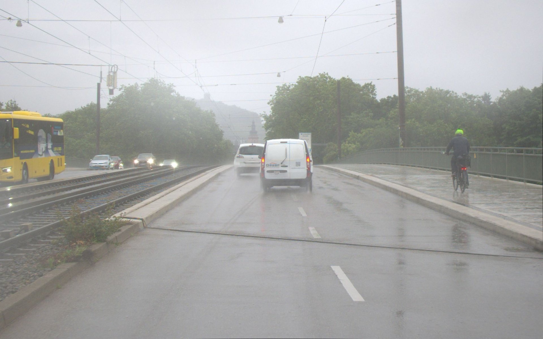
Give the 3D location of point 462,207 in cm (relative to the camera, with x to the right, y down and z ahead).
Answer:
(454, 96, 2282)

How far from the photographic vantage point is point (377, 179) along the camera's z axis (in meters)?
39.5

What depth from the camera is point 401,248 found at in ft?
51.0

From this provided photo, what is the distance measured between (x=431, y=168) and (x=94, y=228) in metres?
41.7

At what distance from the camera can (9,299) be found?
9527mm

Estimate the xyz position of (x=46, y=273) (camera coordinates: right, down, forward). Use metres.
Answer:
(-2.66, 1.27, 11.55)

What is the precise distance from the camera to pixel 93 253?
12437 mm

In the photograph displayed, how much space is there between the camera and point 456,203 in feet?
78.7

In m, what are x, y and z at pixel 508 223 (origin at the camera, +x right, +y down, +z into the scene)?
(4.46, 1.07, 18.06)

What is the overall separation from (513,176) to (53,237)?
23.3 m

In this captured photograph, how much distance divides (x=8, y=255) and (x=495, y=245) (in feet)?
25.0

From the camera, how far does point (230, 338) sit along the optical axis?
8.08 m

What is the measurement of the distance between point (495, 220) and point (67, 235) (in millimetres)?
8928

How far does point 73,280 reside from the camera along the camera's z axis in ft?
36.6

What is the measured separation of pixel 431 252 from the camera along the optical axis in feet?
48.1

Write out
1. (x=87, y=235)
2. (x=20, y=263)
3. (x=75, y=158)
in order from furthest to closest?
1. (x=75, y=158)
2. (x=87, y=235)
3. (x=20, y=263)

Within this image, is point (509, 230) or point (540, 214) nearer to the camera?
point (509, 230)

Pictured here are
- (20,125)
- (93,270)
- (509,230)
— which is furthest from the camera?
(20,125)

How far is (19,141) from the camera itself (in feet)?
133

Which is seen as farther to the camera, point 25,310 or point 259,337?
point 25,310

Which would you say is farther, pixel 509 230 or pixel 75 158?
pixel 75 158

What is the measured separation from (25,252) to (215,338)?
6.75m

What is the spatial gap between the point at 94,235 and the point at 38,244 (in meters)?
1.70
